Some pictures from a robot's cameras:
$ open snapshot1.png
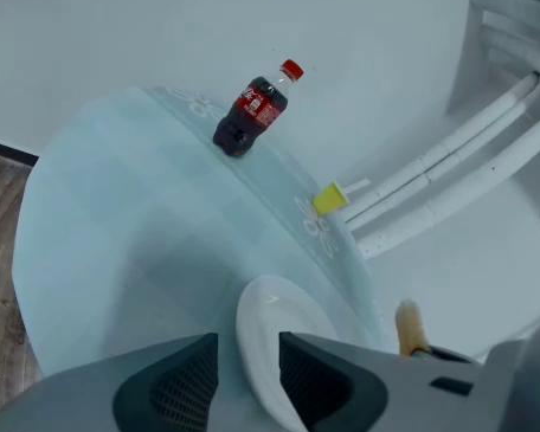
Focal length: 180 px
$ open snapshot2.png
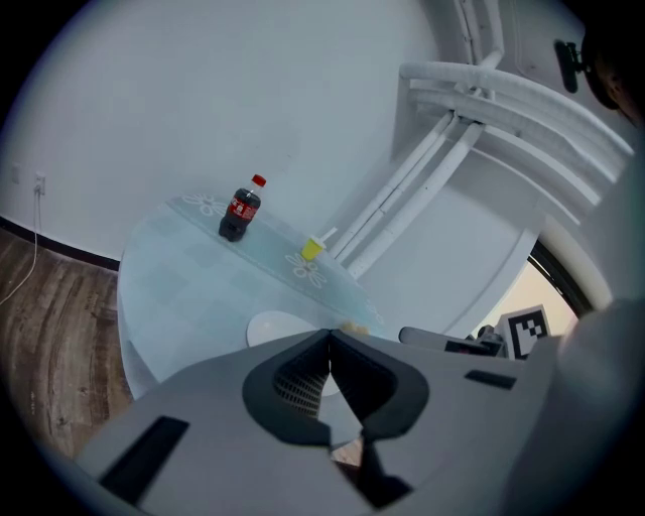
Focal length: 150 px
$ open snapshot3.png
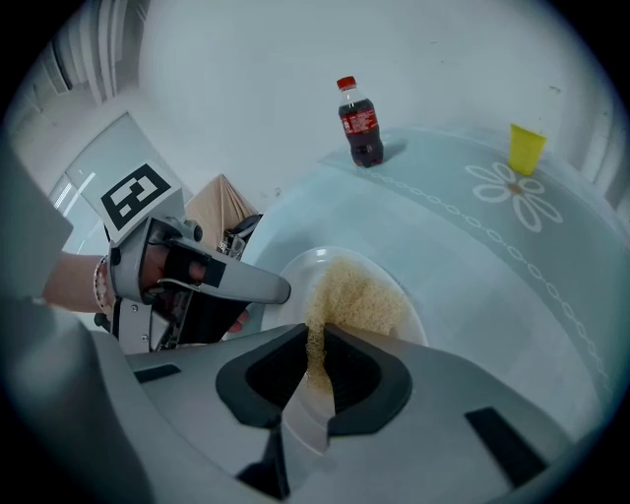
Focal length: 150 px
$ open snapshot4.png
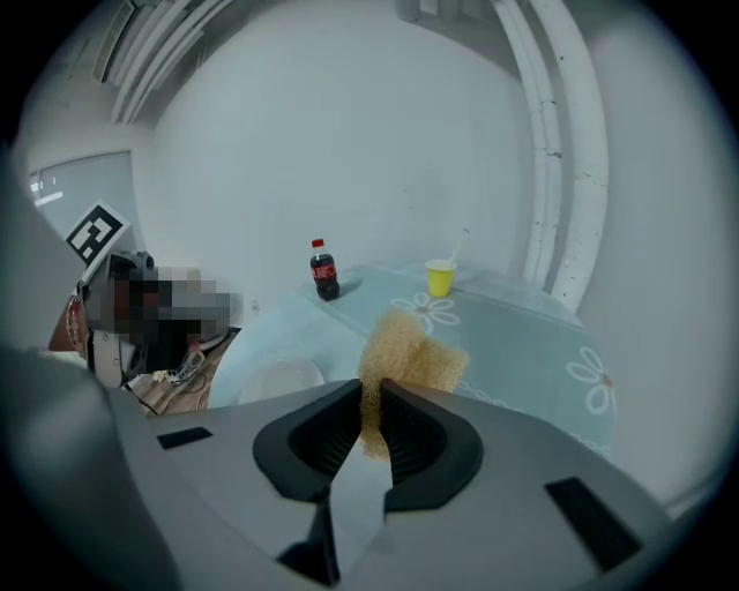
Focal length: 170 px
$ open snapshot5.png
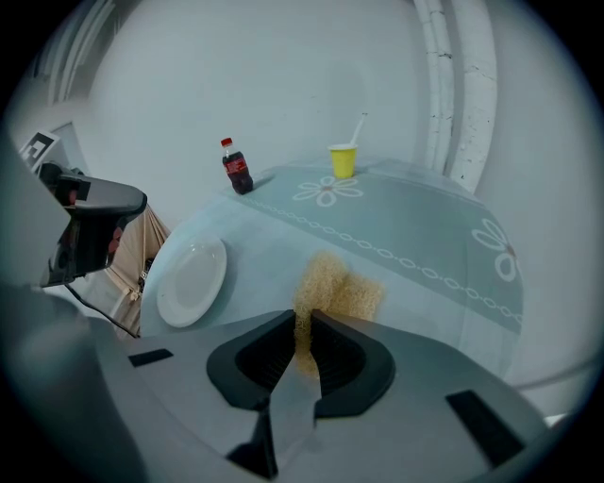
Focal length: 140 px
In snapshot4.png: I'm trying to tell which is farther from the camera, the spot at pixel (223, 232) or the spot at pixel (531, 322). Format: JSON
{"value": "spot at pixel (223, 232)"}
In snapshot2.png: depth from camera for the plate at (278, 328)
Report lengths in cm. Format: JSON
{"value_cm": 22.4}
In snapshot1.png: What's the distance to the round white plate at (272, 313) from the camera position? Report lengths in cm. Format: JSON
{"value_cm": 14.0}
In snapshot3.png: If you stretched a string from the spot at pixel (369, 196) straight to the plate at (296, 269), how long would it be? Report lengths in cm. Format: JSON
{"value_cm": 14.7}
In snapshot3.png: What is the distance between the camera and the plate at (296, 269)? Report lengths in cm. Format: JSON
{"value_cm": 15.7}
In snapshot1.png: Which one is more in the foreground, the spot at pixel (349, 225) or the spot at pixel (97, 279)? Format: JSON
{"value": "spot at pixel (97, 279)"}
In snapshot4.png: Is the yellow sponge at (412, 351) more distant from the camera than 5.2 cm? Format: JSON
{"value": true}
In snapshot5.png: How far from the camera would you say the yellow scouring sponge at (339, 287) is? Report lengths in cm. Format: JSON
{"value_cm": 12.4}
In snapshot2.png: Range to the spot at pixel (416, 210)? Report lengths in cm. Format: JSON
{"value_cm": 68.9}
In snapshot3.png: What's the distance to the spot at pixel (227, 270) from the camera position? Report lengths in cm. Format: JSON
{"value_cm": 10.4}
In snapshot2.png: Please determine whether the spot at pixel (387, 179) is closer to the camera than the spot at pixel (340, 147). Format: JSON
{"value": false}
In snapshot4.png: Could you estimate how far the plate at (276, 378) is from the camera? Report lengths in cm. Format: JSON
{"value_cm": 24.2}
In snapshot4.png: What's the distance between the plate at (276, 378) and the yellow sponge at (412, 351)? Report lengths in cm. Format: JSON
{"value_cm": 23.3}
